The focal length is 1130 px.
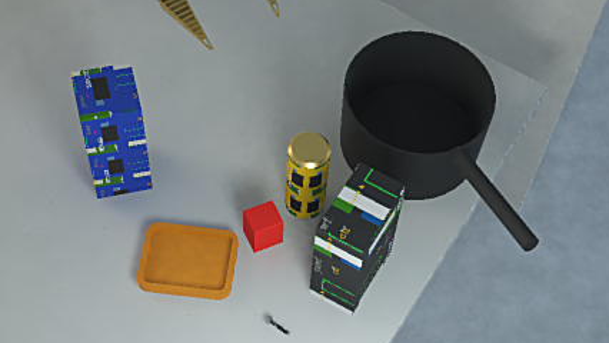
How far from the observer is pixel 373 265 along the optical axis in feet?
4.543

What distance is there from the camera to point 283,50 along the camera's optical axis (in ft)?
5.373

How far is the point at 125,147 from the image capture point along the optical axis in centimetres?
141.1

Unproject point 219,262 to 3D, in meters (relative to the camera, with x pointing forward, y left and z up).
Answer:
(1.447, 0.108, -0.116)

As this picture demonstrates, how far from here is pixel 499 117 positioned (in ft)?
5.227

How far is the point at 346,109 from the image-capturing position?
1.458 metres

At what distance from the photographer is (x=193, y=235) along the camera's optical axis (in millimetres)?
1467

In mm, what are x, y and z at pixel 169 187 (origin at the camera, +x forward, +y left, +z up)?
(1507, 177, -22)

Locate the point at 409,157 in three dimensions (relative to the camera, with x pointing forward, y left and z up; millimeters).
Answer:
(1423, -133, 17)

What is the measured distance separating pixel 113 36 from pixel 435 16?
0.552m

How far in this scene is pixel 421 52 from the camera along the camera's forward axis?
5.091 ft

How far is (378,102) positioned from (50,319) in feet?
1.747

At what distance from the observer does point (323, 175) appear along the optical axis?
1408 millimetres

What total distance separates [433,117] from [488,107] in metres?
0.106

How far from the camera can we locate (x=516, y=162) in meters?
2.058
